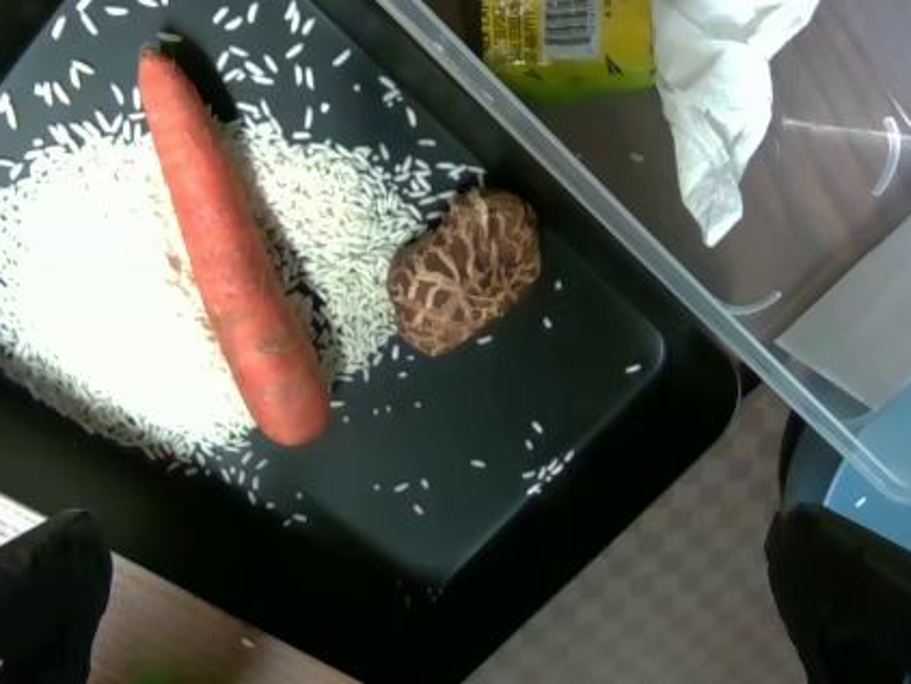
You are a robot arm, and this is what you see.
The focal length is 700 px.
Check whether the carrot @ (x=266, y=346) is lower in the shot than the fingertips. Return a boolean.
False
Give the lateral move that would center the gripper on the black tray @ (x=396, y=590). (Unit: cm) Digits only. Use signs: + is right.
-1.9
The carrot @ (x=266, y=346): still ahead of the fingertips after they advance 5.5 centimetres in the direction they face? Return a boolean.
True
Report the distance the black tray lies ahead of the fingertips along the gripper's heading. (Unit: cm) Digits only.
14.9
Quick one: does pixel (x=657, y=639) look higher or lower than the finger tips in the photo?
Lower
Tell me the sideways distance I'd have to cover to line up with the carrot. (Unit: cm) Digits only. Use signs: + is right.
-5.6
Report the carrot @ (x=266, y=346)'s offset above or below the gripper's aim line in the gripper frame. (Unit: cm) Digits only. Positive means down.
4.3
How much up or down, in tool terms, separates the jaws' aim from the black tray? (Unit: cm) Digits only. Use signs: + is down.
18.0
